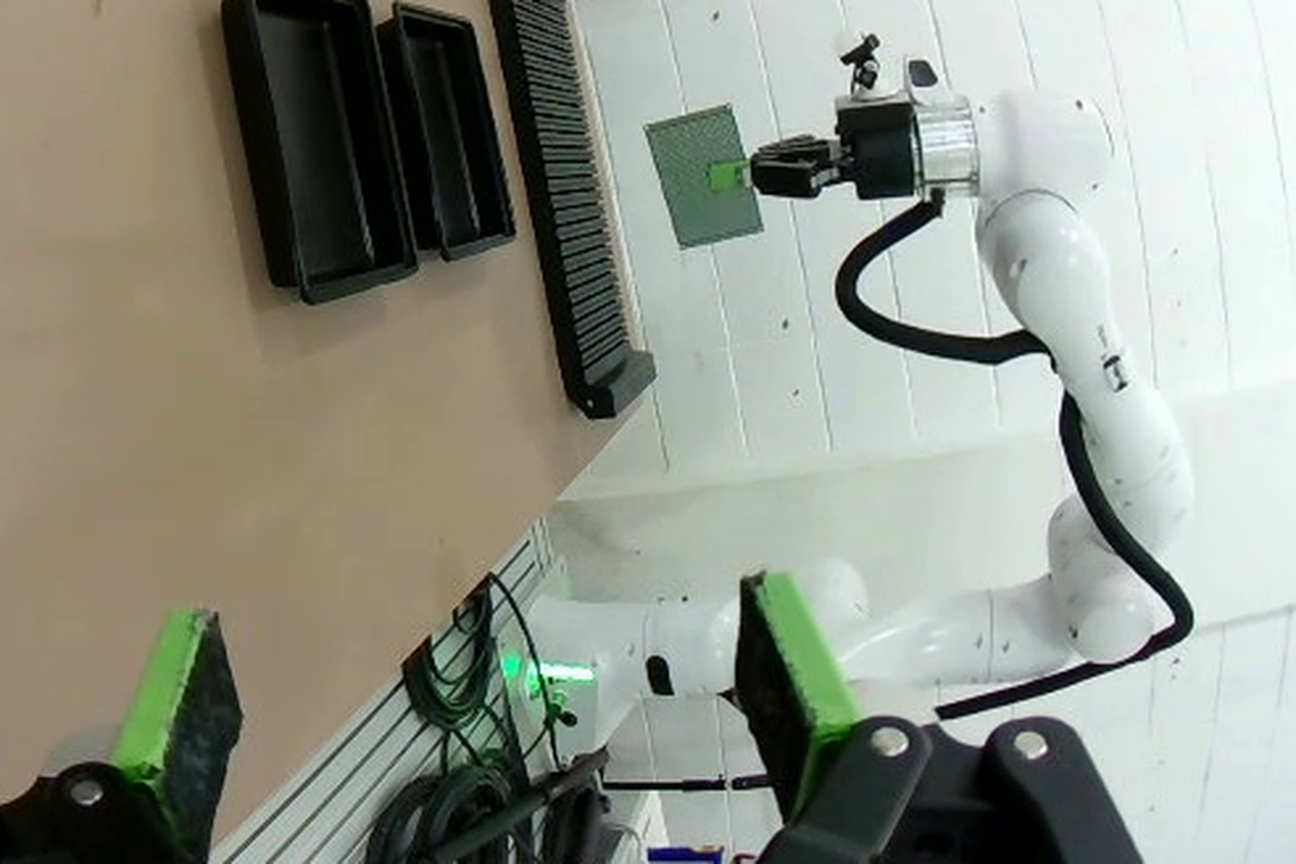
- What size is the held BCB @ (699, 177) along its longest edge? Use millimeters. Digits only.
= 115
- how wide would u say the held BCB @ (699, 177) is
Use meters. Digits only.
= 0.074
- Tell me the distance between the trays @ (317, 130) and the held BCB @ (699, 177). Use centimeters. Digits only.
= 36.3
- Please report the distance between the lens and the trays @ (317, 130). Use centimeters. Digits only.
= 57.9
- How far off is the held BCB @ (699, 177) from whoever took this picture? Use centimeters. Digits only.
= 80.6
